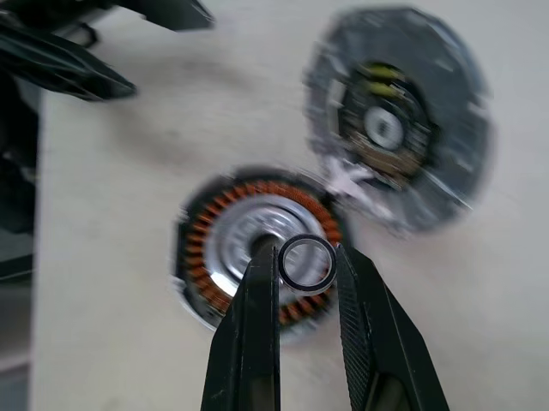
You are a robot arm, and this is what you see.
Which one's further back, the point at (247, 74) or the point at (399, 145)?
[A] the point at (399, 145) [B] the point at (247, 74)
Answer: B
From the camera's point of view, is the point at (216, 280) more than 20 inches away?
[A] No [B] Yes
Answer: A
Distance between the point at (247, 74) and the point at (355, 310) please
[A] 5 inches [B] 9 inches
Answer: B
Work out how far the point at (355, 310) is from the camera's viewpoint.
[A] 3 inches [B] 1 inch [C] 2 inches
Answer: A
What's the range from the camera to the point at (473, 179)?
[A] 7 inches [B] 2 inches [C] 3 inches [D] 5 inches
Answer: D
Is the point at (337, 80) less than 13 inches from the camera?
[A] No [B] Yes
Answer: B
